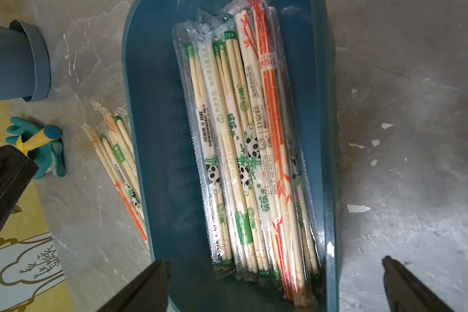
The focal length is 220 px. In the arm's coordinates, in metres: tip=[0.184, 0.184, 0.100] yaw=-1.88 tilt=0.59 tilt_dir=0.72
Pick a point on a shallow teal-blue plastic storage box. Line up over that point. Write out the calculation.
Shallow teal-blue plastic storage box: pixel (234, 310)
Spot straight below the gripper: (329, 193)
Gap right in the picture ≈ -0.062 m
Gap up in the picture ≈ -0.093 m
Picture right, in the arm's axes = (cos(yaw), sin(yaw)) = (cos(-1.88), sin(-1.88)) = (-0.304, -0.953)
Picture up, in the arm's axes = (-sin(yaw), cos(yaw)) = (0.953, -0.304)
Move = gap right * picture right + gap up * picture up = -0.062 * (-0.304, -0.953) + (-0.093) * (0.953, -0.304) = (-0.070, 0.087) m
New position = tip + move = (0.184, 0.184) + (-0.070, 0.087) = (0.114, 0.271) m
Length of the move = sqrt((-0.070)^2 + 0.087^2) = 0.112 m
Lined up already (within 0.02 m)? 0.112 >= 0.02, so no
